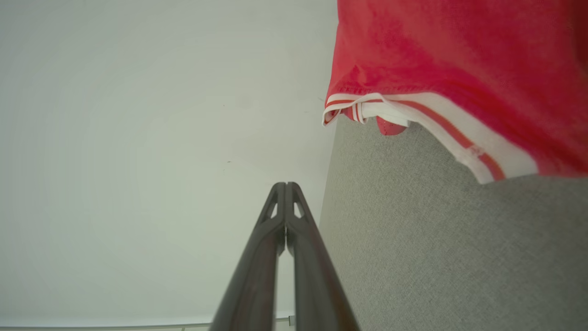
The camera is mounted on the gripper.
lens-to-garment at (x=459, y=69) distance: 3.5 inches.
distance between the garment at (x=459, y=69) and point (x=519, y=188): 2.8 inches.
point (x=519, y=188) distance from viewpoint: 4.2 inches.
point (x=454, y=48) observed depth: 3.3 inches.
